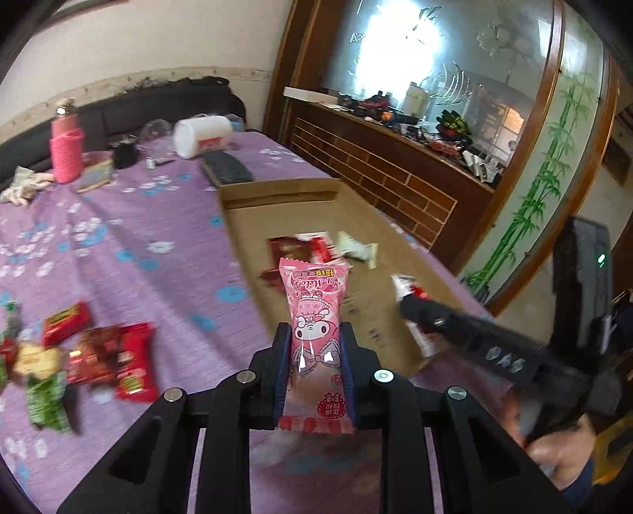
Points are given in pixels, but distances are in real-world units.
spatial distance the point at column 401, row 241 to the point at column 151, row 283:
30.0 centimeters
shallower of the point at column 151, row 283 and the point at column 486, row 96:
the point at column 151, row 283
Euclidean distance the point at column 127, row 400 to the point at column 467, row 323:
24.0 centimeters
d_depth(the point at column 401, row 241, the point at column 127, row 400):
18.6 centimeters
